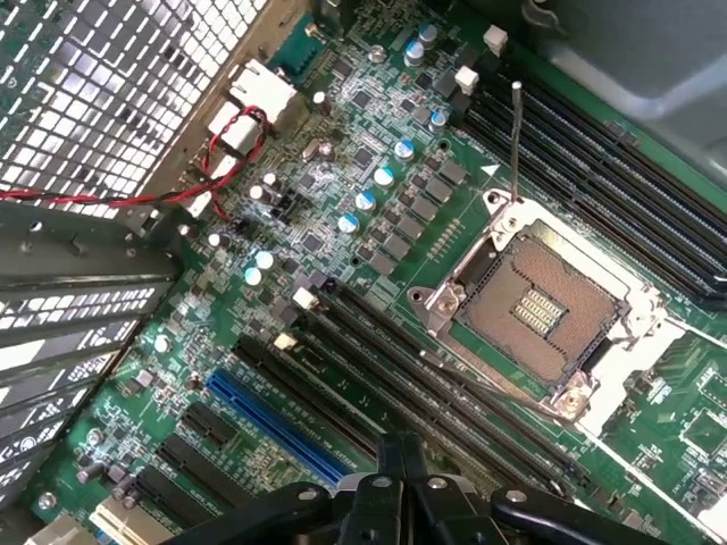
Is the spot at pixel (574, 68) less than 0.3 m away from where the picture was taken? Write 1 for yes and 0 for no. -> 1
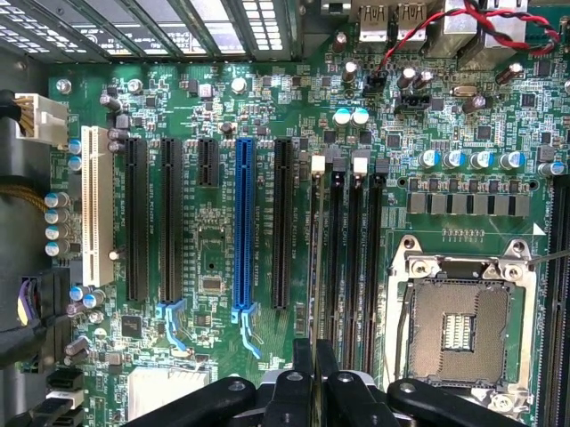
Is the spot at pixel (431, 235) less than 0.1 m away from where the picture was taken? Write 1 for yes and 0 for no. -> 0
